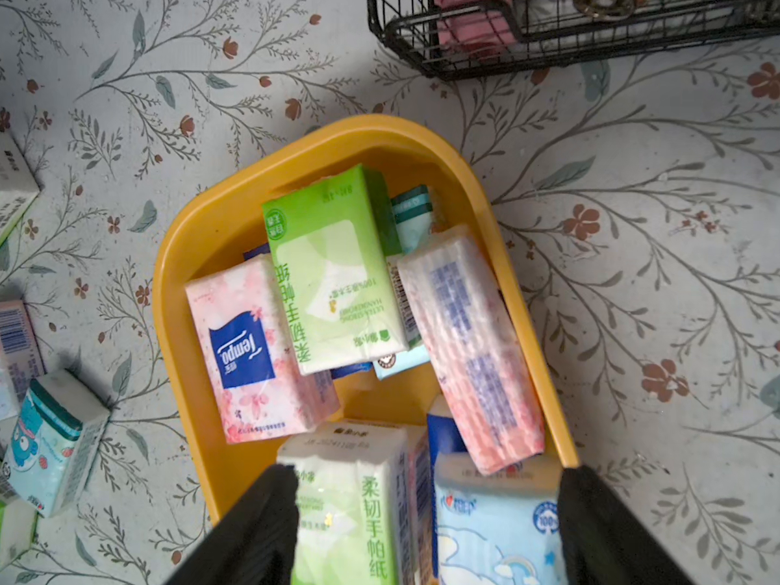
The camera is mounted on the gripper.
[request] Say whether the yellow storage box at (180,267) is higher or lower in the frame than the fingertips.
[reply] Higher.
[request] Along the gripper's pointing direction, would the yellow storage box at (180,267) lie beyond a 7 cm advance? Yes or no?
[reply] Yes.
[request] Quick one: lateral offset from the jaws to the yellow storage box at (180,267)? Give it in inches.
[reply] 4.9 in left.
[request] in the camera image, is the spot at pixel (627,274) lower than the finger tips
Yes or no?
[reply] No.
